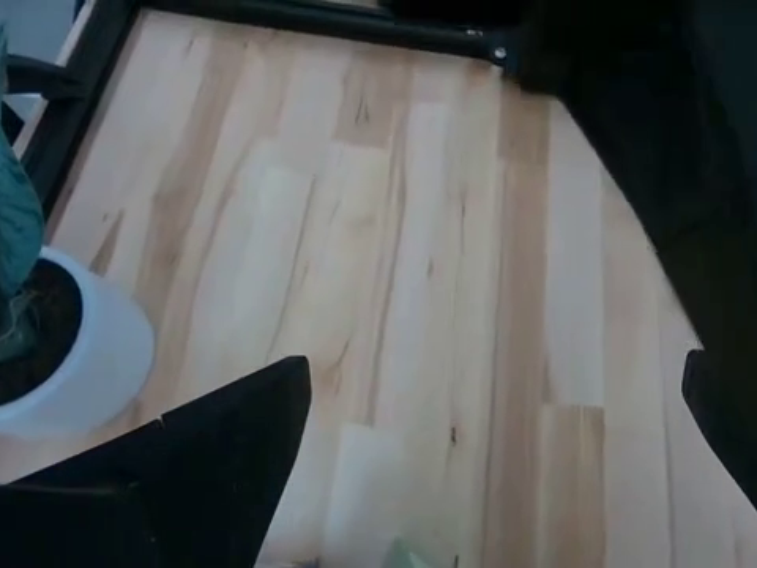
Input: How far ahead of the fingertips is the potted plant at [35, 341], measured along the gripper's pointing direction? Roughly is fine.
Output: approx. 13 cm
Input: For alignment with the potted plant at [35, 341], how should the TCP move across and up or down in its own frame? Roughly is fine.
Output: 22 cm left; 6 cm down
